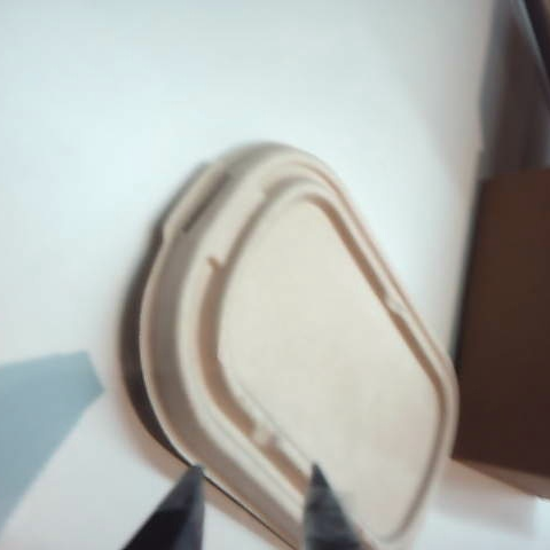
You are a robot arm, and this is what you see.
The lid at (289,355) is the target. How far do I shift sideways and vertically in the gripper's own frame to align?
0.2cm to the right; 3.2cm down
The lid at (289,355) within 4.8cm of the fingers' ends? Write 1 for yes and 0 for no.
0
